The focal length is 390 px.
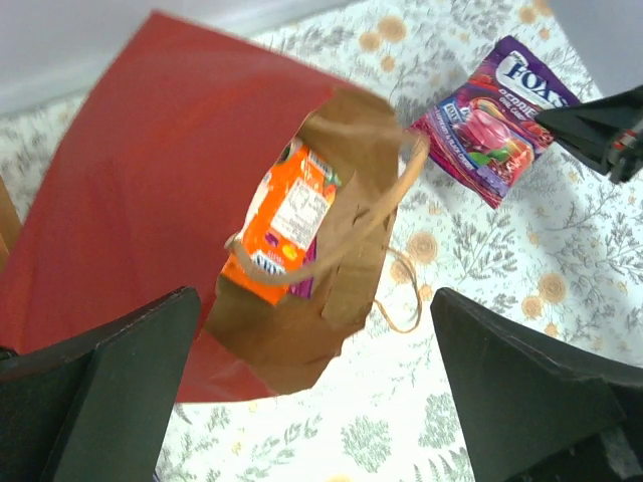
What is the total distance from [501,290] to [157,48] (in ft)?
1.493

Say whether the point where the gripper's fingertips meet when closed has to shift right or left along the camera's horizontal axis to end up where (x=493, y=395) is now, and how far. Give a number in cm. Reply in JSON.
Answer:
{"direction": "right", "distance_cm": 4.7}

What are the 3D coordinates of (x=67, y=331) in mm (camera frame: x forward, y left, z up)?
(251, 167, -56)

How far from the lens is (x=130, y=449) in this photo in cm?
9.8

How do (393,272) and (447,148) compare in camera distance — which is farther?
(393,272)

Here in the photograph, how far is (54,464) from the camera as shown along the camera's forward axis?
7.1cm

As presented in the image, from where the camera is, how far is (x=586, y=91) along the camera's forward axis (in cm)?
57.3

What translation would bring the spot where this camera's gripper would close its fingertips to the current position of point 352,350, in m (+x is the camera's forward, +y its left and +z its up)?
(0.290, -0.035, -0.099)

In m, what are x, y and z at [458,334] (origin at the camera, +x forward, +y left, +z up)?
(0.125, -0.043, -0.028)

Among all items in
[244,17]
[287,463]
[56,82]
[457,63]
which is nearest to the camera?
[287,463]

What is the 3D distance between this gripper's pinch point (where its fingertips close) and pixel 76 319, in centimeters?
18.5

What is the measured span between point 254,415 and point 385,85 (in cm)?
43.0

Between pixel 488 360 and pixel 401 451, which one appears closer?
pixel 488 360

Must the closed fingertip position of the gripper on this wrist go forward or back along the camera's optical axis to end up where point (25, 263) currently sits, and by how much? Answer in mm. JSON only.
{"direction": "forward", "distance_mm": 128}

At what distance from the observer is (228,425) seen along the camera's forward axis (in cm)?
40.2

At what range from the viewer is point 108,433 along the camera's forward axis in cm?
8.8

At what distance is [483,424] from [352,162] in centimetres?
35.9

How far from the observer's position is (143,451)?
10.5 centimetres

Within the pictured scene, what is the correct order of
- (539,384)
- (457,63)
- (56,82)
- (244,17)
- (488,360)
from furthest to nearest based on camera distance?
(457,63), (244,17), (56,82), (488,360), (539,384)

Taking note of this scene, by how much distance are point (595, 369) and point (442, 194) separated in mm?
443

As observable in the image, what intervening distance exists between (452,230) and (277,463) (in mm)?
334

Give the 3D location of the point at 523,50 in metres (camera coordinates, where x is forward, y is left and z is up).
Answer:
(0.425, -0.219, 0.215)

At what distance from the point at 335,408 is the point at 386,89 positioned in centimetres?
39.7

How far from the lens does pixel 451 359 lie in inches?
5.19

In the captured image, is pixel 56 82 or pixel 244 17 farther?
pixel 244 17

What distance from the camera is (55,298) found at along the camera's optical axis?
0.258 meters

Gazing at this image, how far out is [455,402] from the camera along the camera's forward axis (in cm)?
12.9
